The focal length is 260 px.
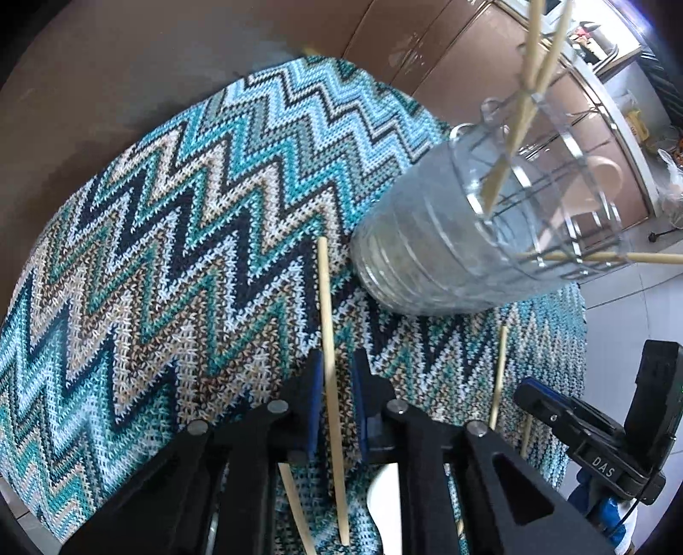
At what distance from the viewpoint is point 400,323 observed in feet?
0.530

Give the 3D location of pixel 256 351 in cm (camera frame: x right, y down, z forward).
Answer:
(-4.1, 3.2, 12.5)

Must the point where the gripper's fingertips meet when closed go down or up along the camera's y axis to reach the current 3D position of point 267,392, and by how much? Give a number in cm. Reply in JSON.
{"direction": "down", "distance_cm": 1.8}

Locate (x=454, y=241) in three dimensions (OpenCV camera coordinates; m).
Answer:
(0.042, -0.017, 0.088)

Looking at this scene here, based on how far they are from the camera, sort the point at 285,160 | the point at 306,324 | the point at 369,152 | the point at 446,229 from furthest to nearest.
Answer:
the point at 369,152
the point at 285,160
the point at 306,324
the point at 446,229

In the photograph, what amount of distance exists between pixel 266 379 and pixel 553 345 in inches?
12.47

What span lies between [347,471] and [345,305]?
9.9 centimetres

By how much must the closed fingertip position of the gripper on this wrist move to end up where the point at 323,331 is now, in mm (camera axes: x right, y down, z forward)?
(-8, -11, 10)

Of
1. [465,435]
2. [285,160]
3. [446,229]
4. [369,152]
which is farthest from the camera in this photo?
[369,152]

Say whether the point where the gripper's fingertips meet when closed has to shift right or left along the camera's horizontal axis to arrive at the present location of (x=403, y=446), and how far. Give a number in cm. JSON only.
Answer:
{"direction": "right", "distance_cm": 2.0}

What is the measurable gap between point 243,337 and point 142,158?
141 millimetres

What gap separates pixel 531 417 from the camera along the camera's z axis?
0.185 meters

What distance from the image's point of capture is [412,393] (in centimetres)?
15.0

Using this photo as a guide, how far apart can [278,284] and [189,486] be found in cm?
11.0

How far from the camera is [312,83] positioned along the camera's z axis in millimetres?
201

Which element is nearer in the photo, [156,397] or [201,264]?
[156,397]

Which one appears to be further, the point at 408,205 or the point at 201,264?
the point at 201,264

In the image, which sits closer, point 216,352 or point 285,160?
point 216,352

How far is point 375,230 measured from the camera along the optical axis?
0.129 m

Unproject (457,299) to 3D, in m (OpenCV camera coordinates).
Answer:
(0.059, 0.006, 0.120)

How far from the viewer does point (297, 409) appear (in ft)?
0.267

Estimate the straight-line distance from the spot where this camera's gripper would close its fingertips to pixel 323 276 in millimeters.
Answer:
45

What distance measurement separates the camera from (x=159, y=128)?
0.136 meters

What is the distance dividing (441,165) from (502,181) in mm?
26

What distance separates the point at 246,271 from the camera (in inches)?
5.31

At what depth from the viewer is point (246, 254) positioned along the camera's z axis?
0.137 meters

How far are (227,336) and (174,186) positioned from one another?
0.321 feet
